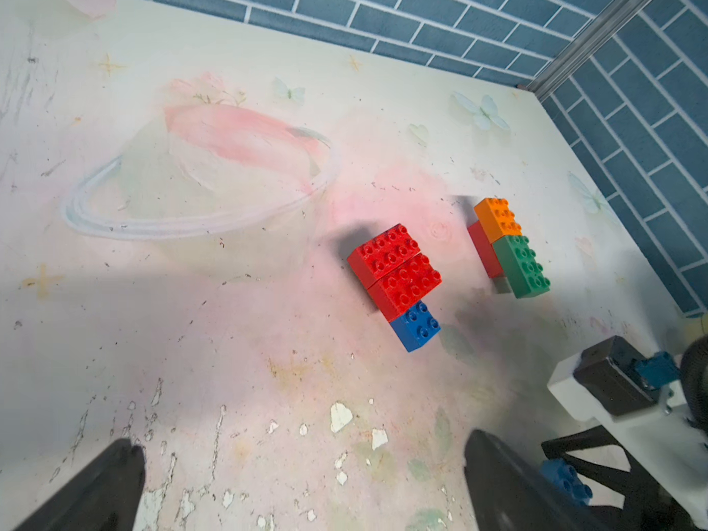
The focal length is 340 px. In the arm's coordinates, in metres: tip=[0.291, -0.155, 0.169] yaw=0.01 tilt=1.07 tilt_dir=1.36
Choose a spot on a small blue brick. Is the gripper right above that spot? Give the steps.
Small blue brick: at (415, 324)
Going straight down, the gripper lands at: (211, 459)
Gap right in the picture ≈ 0.154 m
Gap up in the picture ≈ 0.093 m
Picture right, in the arm's axes = (cos(yaw), sin(yaw)) = (cos(0.01), sin(0.01)) = (1.000, 0.010)
Picture up, in the arm's axes = (-sin(yaw), cos(yaw)) = (-0.010, 1.000)
Move = gap right × picture right + gap up × picture up = 0.154 × (1.000, 0.010) + 0.093 × (-0.010, 1.000) = (0.153, 0.095) m
New position = tip + move = (0.291, -0.155) + (0.153, 0.095) = (0.444, -0.060) m
Distance to move = √(0.153² + 0.095²) = 0.180 m
Lined up (within 0.02 m)? 0.180 ≥ 0.02, so no
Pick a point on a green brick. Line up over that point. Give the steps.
Green brick: at (521, 266)
Going straight down, the gripper lands at: (211, 459)
Gap right in the picture ≈ 0.292 m
Gap up in the picture ≈ 0.165 m
Picture right, in the arm's axes = (cos(yaw), sin(yaw)) = (cos(0.01), sin(0.01)) = (1.000, 0.010)
Picture up, in the arm's axes = (-sin(yaw), cos(yaw)) = (-0.010, 1.000)
Move = gap right × picture right + gap up × picture up = 0.292 × (1.000, 0.010) + 0.165 × (-0.010, 1.000) = (0.290, 0.168) m
New position = tip + move = (0.291, -0.155) + (0.290, 0.168) = (0.581, 0.013) m
Distance to move = √(0.290² + 0.168²) = 0.335 m
Already lined up (within 0.02 m)? 0.335 ≥ 0.02, so no
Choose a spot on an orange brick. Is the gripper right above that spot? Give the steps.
Orange brick: at (498, 219)
Going straight down, the gripper lands at: (211, 459)
Gap right in the picture ≈ 0.277 m
Gap up in the picture ≈ 0.217 m
Picture right, in the arm's axes = (cos(yaw), sin(yaw)) = (cos(0.01), sin(0.01)) = (1.000, 0.010)
Picture up, in the arm's axes = (-sin(yaw), cos(yaw)) = (-0.010, 1.000)
Move = gap right × picture right + gap up × picture up = 0.277 × (1.000, 0.010) + 0.217 × (-0.010, 1.000) = (0.275, 0.220) m
New position = tip + move = (0.291, -0.155) + (0.275, 0.220) = (0.566, 0.065) m
Distance to move = √(0.275² + 0.220²) = 0.352 m
Lined up (within 0.02 m)? 0.352 ≥ 0.02, so no
